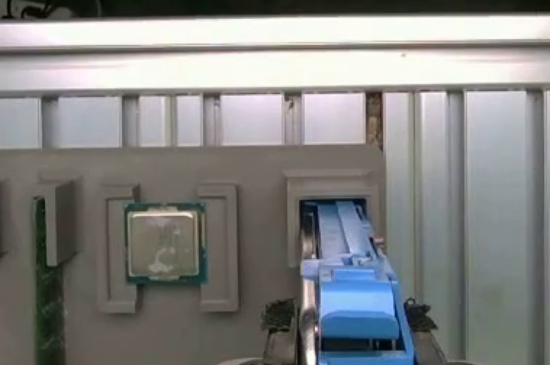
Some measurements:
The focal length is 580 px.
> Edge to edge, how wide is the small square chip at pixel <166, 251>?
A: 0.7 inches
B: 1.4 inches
B
